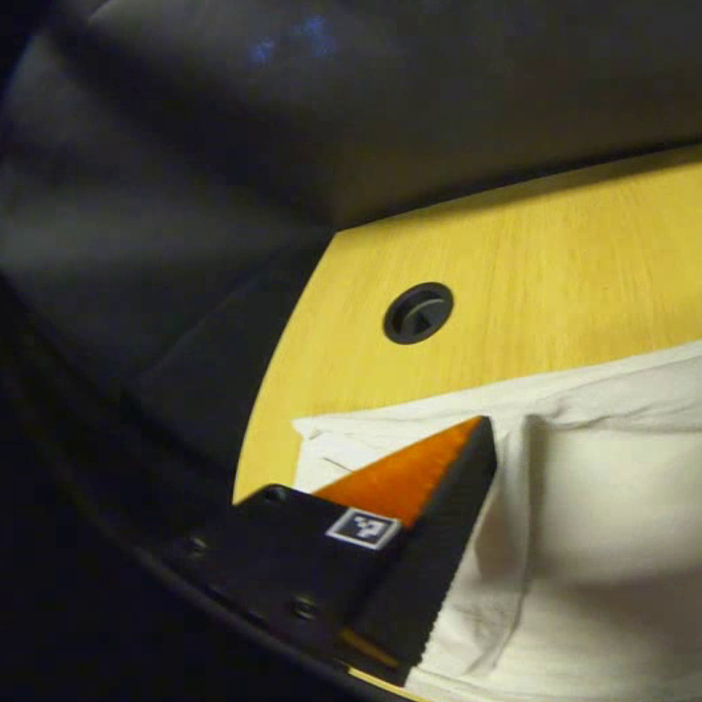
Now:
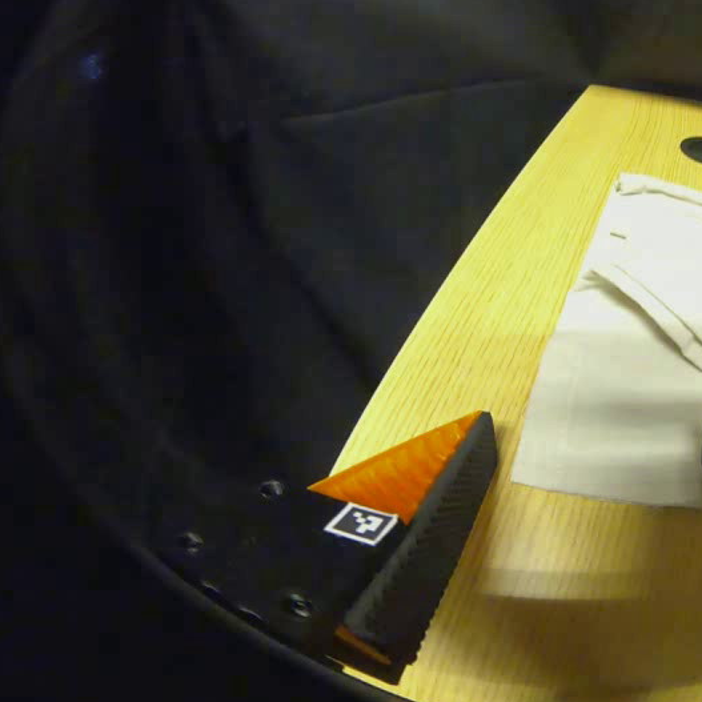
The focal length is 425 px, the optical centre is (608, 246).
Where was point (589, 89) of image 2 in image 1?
[332, 243]
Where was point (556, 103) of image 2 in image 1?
[298, 271]
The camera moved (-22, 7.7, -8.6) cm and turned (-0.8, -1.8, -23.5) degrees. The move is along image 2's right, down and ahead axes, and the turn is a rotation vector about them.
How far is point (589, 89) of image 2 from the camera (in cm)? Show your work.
In image 1: (332, 243)
Lens distortion: too large to triangulate
Depth by eye ≈ 43.8 cm
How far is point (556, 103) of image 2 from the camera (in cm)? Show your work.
In image 1: (298, 271)
Lens distortion: too large to triangulate
Depth by eye ≈ 42.8 cm
